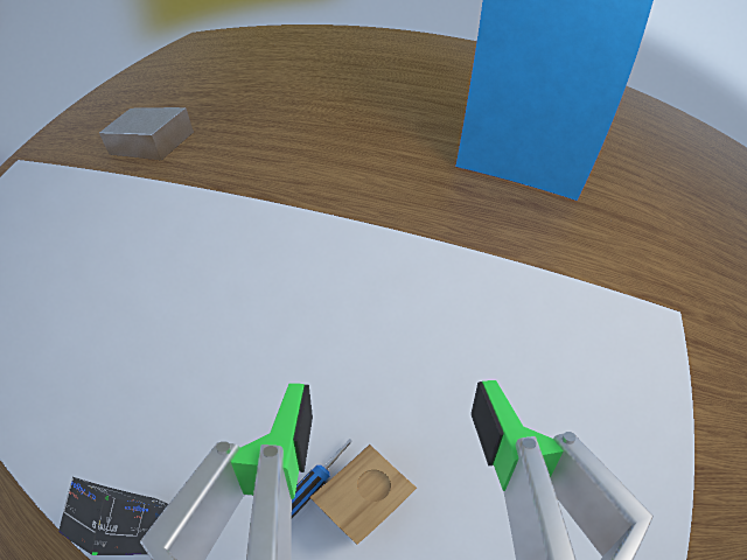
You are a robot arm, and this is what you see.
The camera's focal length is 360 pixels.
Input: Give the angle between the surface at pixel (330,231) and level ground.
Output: 0 deg
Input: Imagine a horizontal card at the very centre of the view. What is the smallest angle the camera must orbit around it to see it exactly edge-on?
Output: 53 deg
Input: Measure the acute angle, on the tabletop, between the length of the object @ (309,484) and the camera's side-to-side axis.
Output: 52 deg
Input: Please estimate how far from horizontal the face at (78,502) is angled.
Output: 0 deg
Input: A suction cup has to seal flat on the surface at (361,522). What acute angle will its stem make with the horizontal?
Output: 90 deg
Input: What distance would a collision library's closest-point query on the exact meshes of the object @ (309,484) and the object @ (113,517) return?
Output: 3.9 inches
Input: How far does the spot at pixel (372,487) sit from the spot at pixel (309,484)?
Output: 2.7 inches
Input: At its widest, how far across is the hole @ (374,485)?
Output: 1.1 inches
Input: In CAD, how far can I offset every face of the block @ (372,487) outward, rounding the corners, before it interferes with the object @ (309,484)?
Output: 0.2 inches
